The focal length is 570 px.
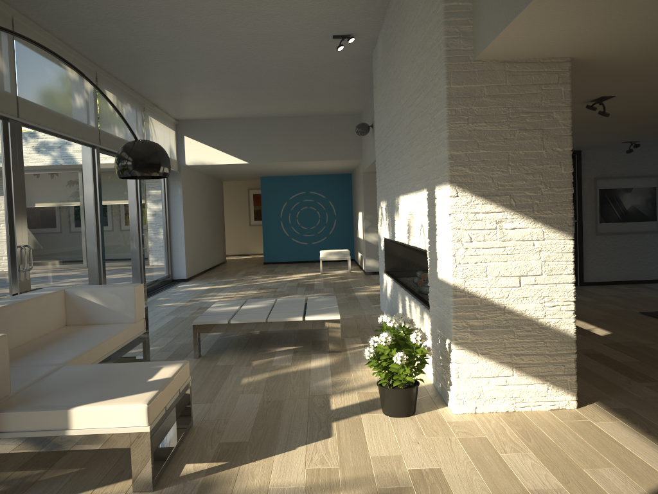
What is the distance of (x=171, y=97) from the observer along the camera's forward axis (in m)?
8.76

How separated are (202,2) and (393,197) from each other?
2439 millimetres

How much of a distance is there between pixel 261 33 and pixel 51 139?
94.5 inches

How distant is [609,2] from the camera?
2.31m

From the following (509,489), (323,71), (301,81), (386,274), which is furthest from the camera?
(301,81)

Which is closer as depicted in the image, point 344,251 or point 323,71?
point 323,71

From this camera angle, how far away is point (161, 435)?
3.03m

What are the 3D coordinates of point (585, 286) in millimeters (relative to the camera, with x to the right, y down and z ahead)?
(3679, 673, 8186)

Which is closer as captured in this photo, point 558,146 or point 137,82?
point 558,146

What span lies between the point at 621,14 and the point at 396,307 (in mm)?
3513

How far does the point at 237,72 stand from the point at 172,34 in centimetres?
164

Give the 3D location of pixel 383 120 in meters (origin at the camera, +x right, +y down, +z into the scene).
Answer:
(0.57, -1.25, 6.01)

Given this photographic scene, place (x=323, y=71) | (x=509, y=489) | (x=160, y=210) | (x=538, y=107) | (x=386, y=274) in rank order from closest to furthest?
(x=509, y=489) → (x=538, y=107) → (x=386, y=274) → (x=323, y=71) → (x=160, y=210)

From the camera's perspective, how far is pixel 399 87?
4.76m

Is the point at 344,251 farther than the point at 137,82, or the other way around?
the point at 344,251

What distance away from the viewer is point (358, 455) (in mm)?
2692

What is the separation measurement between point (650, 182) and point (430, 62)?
20.4 feet

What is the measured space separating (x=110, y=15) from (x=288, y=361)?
353 centimetres

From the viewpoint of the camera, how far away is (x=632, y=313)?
19.7ft

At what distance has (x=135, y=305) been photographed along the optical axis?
436 centimetres

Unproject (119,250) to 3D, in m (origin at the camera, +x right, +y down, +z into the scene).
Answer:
(-2.90, 0.15, 7.87)

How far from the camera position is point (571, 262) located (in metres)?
3.17

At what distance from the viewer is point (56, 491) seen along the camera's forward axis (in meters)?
2.43
